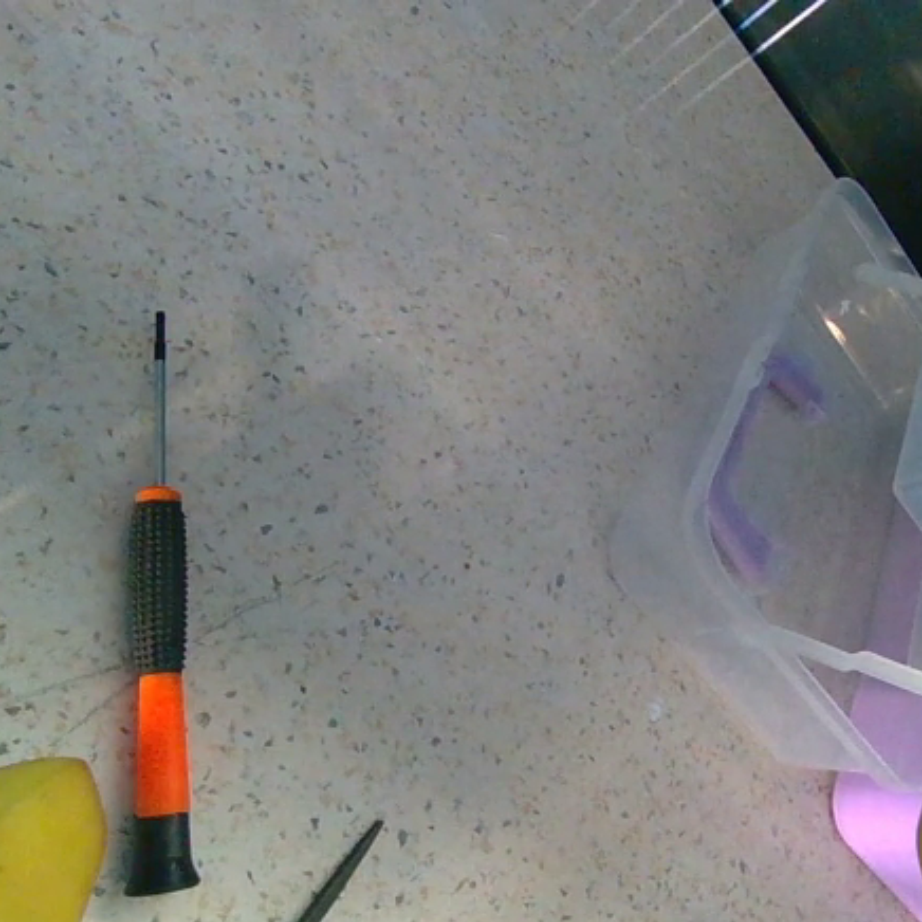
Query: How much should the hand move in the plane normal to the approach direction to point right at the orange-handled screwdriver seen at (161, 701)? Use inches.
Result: Move 3.2 inches to the left and 2.2 inches down.
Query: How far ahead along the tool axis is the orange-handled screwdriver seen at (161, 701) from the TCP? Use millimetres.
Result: Roughly 81 millimetres ahead of the tips.
